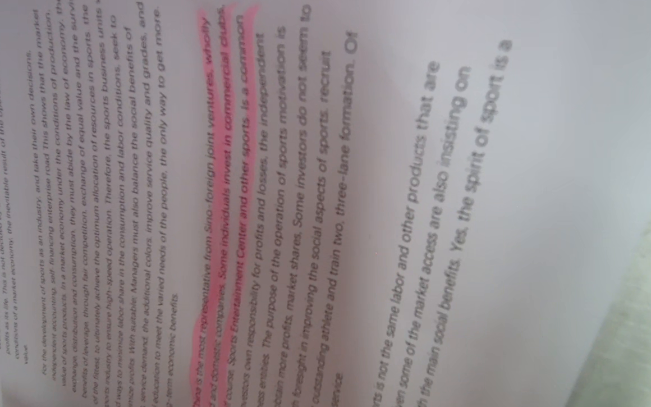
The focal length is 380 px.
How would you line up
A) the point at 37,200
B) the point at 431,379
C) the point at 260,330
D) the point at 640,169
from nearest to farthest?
the point at 640,169 → the point at 431,379 → the point at 260,330 → the point at 37,200

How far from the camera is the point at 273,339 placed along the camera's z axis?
12.0 cm

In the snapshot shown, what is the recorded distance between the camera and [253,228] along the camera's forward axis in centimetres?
11.8

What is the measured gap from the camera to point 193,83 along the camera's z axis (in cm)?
12.0

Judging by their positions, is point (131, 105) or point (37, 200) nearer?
point (131, 105)

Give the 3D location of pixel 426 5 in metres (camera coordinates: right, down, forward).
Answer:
(0.023, -0.041, 0.087)

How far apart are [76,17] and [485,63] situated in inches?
5.15

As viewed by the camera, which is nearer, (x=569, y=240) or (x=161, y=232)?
(x=569, y=240)

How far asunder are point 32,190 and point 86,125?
0.043 m

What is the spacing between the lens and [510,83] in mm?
81

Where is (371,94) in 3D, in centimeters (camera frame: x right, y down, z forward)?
(1.2, -2.5, 9.6)

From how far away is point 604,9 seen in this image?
73 millimetres

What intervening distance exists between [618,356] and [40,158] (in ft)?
0.648

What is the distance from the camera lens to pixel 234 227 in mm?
121

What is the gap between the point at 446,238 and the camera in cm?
9.2

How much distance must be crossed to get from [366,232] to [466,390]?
0.158ft

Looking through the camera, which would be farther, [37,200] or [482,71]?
[37,200]

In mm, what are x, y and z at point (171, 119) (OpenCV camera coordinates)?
(-47, -24, 125)

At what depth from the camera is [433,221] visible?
9.3 centimetres

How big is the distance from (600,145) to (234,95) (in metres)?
0.093

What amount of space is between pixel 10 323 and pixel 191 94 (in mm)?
148

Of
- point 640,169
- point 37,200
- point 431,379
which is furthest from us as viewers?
point 37,200

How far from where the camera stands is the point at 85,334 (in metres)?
0.162
